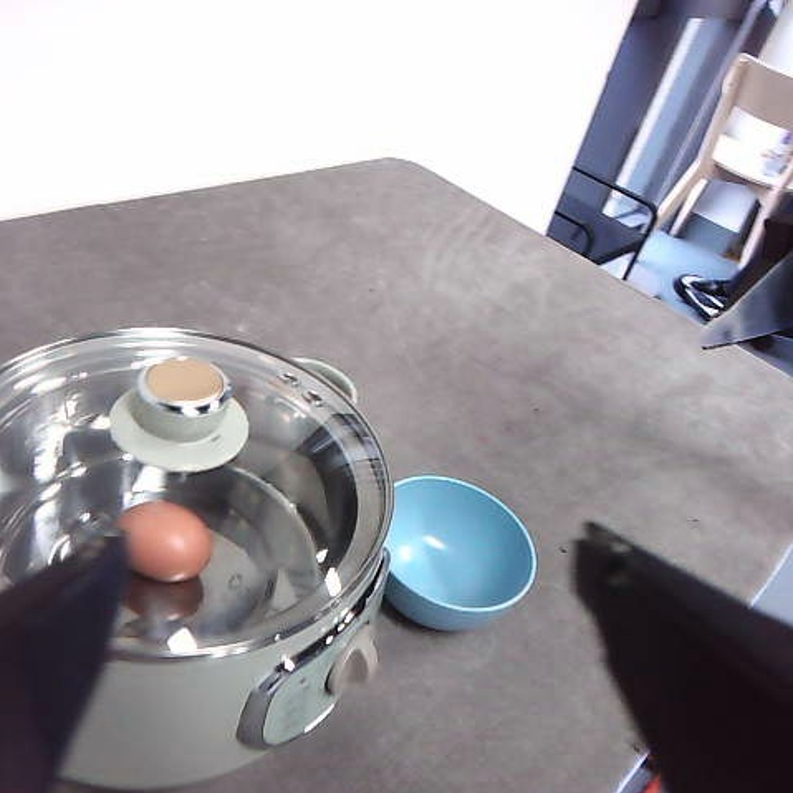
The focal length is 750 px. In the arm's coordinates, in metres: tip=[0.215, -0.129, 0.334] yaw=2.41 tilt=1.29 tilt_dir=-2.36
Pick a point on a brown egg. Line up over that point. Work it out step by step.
Brown egg: pixel (163, 542)
Going straight down, the gripper lands: below the image
Gap right in the image ≈ -0.066 m
Gap up in the image ≈ 0.211 m
Image right, in the arm's axes = (cos(yaw), sin(yaw)) = (cos(2.41), sin(2.41)) = (-0.744, 0.668)
Image up, in the arm's axes = (-sin(yaw), cos(yaw)) = (-0.668, -0.744)
Move = gap right × image right + gap up × image up = -0.066 × (-0.744, 0.668) + 0.211 × (-0.668, -0.744) = (-0.092, -0.201) m
Target = tip + move = (0.215, -0.129) + (-0.092, -0.201) = (0.123, -0.330) m
Length of the move = √((-0.092)² + (-0.201)²) = 0.221 m
Already lined up (within 0.02 m)? 0.221 ≥ 0.02, so no
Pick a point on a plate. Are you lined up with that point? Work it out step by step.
Plate: pixel (457, 552)
Going straight down, the gripper lands: below the image
Gap right in the image ≈ 0.139 m
Gap up in the image ≈ 0.290 m
Image right, in the arm's axes = (cos(yaw), sin(yaw)) = (cos(2.41), sin(2.41)) = (-0.744, 0.668)
Image up, in the arm's axes = (-sin(yaw), cos(yaw)) = (-0.668, -0.744)
Move = gap right × image right + gap up × image up = 0.139 × (-0.744, 0.668) + 0.290 × (-0.668, -0.744) = (-0.297, -0.123) m
Target = tip + move = (0.215, -0.129) + (-0.297, -0.123) = (-0.082, -0.252) m
Length of the move = √((-0.297)² + (-0.123)²) = 0.321 m
Lined up (within 0.02 m)? 0.321 ≥ 0.02, so no
